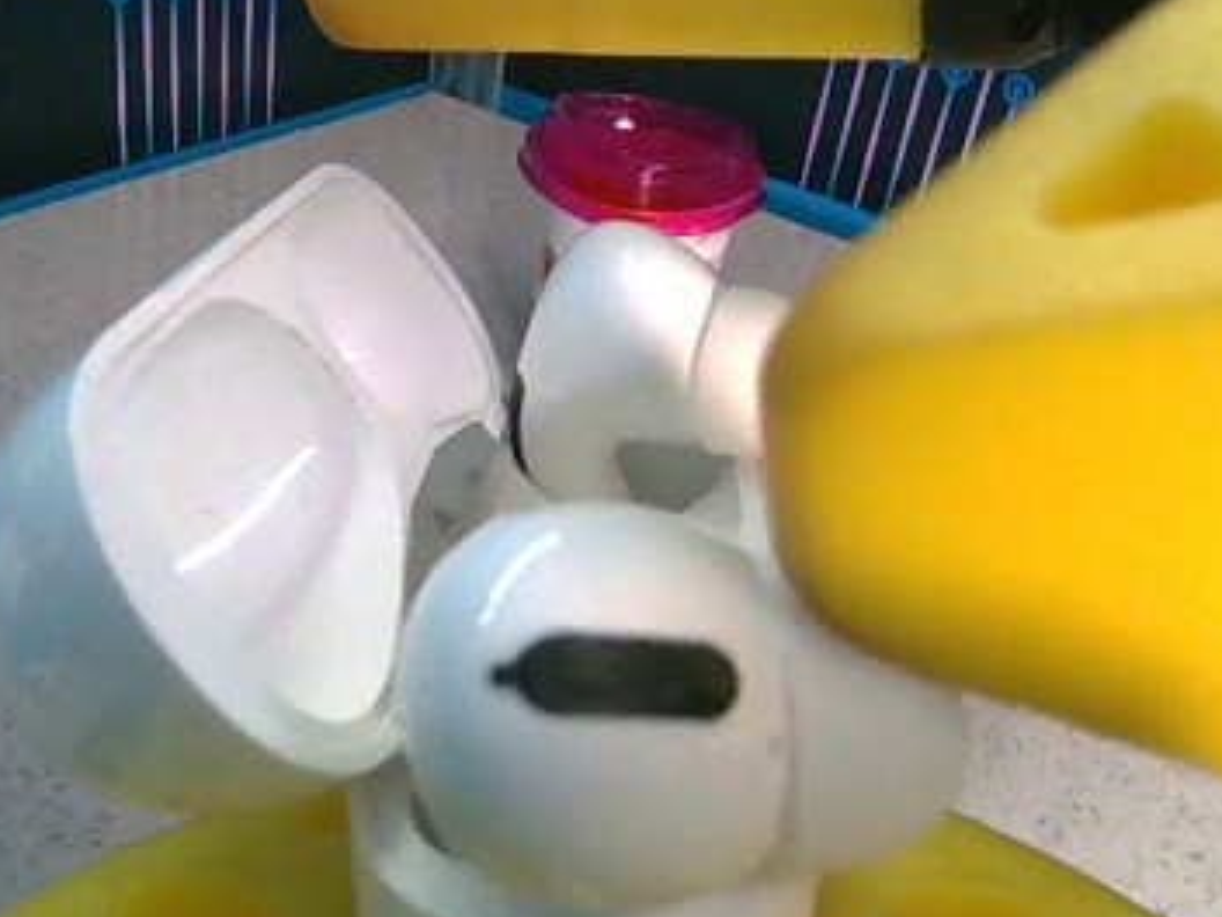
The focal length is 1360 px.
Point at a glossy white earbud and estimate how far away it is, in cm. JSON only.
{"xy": [637, 731], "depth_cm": 5.2}
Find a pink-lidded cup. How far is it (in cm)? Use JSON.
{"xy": [661, 164], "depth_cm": 49.7}
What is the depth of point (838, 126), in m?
0.815
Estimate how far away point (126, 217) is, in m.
0.652
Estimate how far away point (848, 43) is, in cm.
12.5
